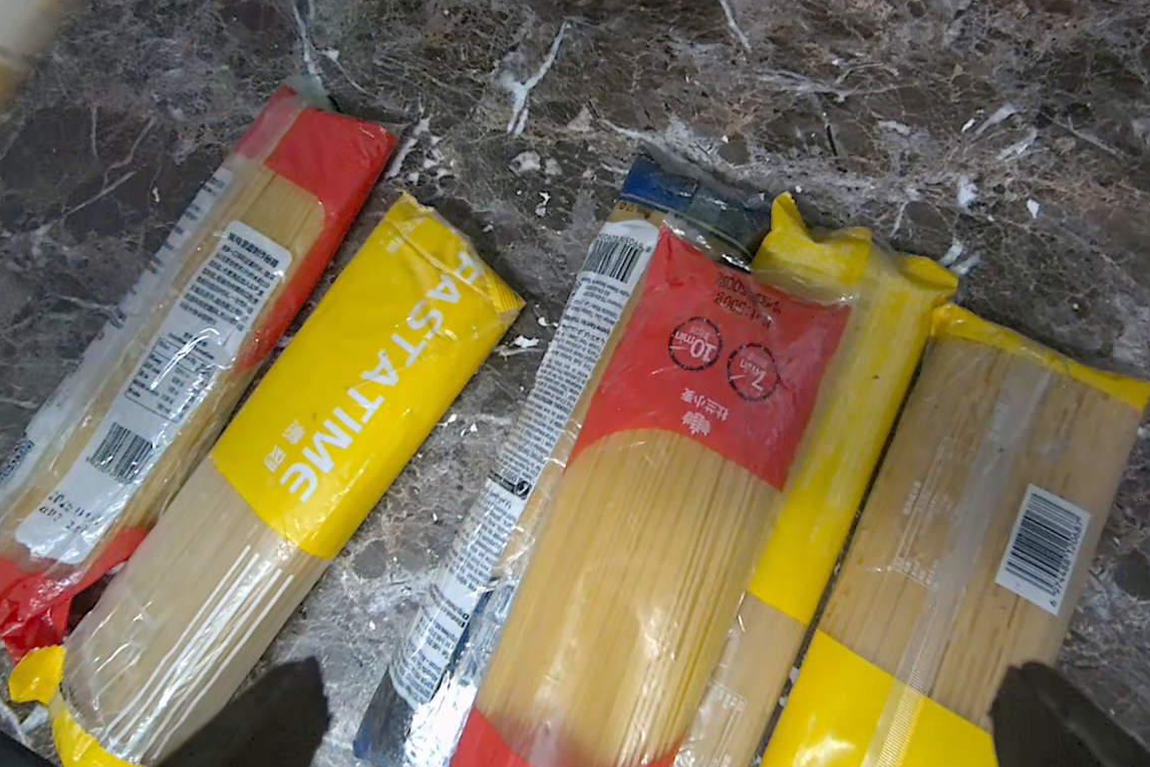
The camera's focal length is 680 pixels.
In terms of the image's left and right, which way does the PASTATIME pack at (344,420) go to reach the red-topped pack at (660,525)?

right

Does the PASTATIME pack at (344,420) have a width smaller than 0.04 m? Write 1 for yes and 0 for no.

0

